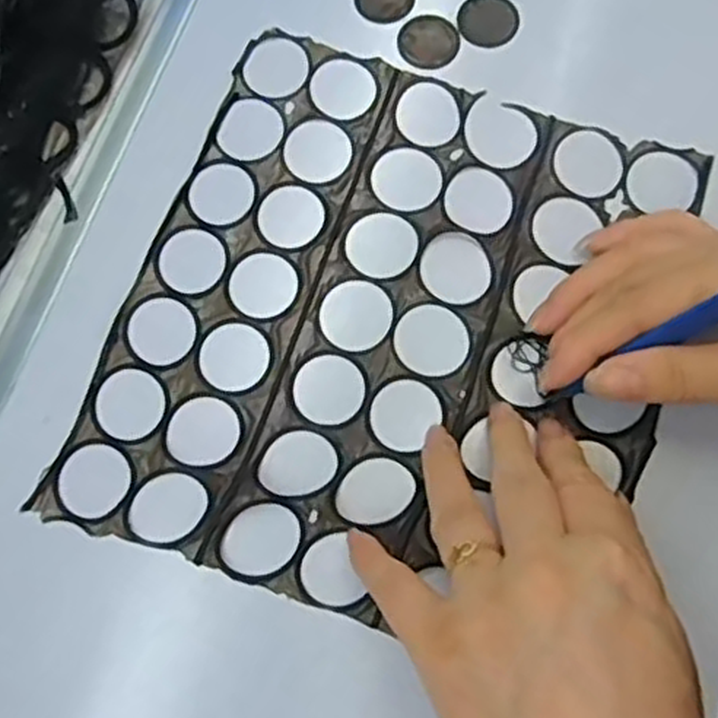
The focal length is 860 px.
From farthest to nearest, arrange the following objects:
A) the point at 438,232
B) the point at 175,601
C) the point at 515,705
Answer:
the point at 438,232 → the point at 175,601 → the point at 515,705

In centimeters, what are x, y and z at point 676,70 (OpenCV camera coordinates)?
(14.2, -12.9, 38.2)

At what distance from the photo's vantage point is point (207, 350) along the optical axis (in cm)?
35.4

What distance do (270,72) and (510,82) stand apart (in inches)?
4.26

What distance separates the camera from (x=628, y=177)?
370mm

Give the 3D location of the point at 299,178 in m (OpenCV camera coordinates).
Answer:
(-0.026, -0.079, 0.372)

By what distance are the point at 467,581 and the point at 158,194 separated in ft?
0.696

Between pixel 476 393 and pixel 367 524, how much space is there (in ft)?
0.224

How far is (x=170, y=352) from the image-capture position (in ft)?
1.164

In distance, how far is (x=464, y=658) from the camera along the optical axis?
255 mm

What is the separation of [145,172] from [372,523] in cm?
18.2

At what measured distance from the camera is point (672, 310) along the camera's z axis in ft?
0.965

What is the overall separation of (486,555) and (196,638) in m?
0.121

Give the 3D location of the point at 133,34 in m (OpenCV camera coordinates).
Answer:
(-0.105, -0.151, 0.391)

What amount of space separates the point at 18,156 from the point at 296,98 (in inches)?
5.05

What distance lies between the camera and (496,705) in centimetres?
24.8

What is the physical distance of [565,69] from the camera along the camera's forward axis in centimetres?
38.0

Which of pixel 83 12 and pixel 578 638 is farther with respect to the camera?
pixel 83 12

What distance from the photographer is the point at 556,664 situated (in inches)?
9.60

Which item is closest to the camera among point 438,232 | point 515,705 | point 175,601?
point 515,705

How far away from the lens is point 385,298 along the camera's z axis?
0.359 metres

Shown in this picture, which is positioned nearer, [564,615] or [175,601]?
[564,615]
